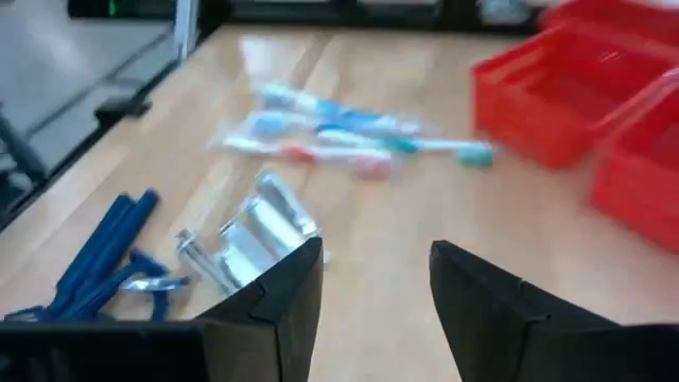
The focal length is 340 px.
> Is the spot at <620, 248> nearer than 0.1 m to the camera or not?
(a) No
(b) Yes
a
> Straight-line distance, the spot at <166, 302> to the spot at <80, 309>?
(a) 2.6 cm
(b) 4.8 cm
b
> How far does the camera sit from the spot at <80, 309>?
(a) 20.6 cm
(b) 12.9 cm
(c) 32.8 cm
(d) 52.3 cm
a
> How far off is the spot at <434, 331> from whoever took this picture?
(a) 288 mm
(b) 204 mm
b
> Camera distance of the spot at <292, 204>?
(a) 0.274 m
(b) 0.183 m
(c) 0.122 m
a
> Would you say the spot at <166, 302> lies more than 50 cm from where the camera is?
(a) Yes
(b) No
b
